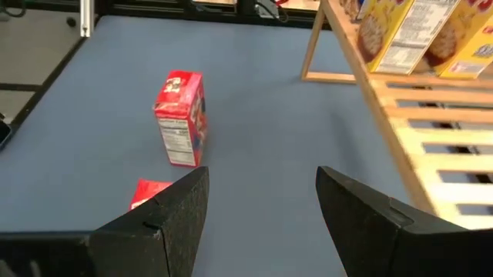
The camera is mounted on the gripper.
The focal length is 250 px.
Would cropping away the right half of this picture keep the part of the yellow cereal box at (x=459, y=53) in view?
=> no
After turning this image 90 degrees to the right, is the yellow cereal box at (x=459, y=53) in the bottom or top half?
=> bottom
